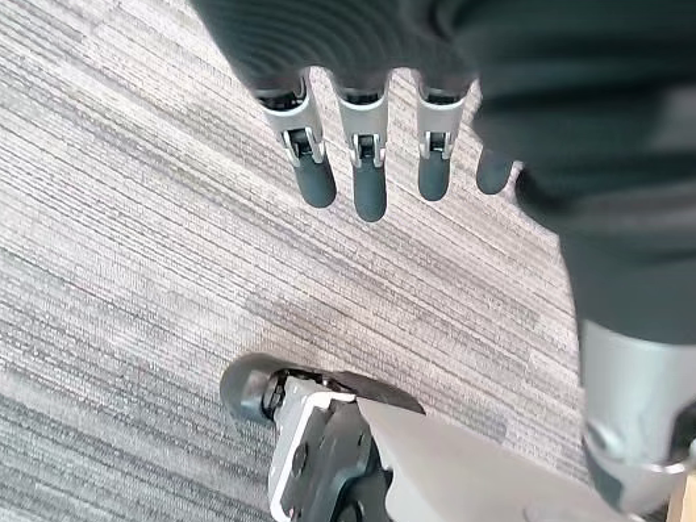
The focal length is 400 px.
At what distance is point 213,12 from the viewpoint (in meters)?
0.073

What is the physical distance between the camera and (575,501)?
0.278 feet

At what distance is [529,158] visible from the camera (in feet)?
0.186

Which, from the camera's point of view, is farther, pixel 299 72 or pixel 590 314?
pixel 299 72

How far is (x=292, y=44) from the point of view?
77 millimetres

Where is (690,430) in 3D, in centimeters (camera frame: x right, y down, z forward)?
(5.5, 2.7, 5.7)

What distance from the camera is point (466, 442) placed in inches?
5.08

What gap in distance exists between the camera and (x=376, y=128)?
121 mm

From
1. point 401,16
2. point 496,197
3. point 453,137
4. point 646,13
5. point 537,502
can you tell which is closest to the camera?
point 646,13

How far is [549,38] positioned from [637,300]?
1.46 inches

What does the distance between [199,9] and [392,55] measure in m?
0.035

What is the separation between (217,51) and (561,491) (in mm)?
489

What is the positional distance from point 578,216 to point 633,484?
0.165 ft

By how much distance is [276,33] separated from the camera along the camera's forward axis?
0.075m

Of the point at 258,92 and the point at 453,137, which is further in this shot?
the point at 453,137

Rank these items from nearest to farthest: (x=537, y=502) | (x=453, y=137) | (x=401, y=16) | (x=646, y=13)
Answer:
(x=646, y=13)
(x=401, y=16)
(x=537, y=502)
(x=453, y=137)

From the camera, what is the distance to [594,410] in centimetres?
6.5

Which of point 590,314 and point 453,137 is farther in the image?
point 453,137

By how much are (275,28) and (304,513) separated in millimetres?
152

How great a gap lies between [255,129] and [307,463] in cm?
36.5

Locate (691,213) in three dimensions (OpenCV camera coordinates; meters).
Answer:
(0.043, -0.006, 0.046)

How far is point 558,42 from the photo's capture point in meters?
0.047

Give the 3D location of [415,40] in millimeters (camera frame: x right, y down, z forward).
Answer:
(12, -37, 68)
